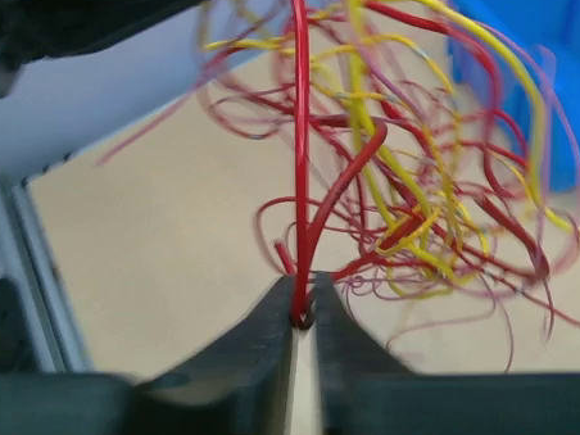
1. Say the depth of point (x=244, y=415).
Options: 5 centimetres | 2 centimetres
5 centimetres
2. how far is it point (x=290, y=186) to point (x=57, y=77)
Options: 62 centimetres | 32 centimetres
32 centimetres
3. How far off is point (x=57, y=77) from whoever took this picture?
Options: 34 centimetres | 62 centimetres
62 centimetres
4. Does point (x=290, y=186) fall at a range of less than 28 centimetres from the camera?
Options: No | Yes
No
